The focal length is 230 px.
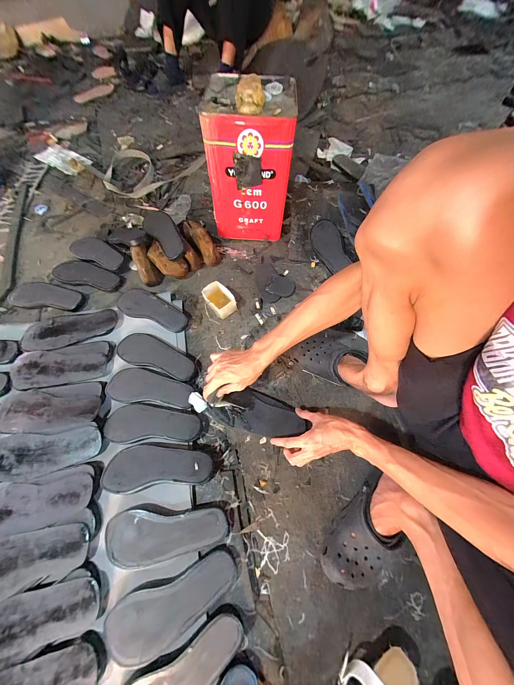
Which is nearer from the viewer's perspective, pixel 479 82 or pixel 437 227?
pixel 437 227

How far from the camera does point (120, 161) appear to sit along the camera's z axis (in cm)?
104.9

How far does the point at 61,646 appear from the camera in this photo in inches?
15.26

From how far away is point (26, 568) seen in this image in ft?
1.419

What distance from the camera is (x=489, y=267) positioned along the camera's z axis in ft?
0.558

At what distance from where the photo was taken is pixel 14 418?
554mm

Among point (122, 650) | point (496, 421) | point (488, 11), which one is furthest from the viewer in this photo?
point (488, 11)

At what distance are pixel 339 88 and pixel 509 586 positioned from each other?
1.765 metres

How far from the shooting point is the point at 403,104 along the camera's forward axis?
3.441ft

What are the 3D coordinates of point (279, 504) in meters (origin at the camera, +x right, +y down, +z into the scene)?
(0.049, 0.349, 0.490)

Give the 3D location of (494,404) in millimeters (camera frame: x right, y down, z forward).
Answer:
(235, 61, 226)

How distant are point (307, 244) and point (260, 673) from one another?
3.292 feet

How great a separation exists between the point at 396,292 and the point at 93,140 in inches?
63.61

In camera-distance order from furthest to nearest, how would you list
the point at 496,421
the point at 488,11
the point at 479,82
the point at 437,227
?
the point at 488,11
the point at 479,82
the point at 496,421
the point at 437,227

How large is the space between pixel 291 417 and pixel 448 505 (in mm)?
299

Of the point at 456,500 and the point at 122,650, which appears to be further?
the point at 122,650

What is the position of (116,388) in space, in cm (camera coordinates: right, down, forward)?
(-36.4, 11.9, 59.2)

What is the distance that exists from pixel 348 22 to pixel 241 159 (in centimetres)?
153.7

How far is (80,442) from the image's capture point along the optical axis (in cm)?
52.7

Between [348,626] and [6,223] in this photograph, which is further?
[6,223]

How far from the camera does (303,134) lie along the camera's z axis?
3.355 ft

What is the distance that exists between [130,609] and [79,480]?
0.251m

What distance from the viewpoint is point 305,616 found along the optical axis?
0.424 meters
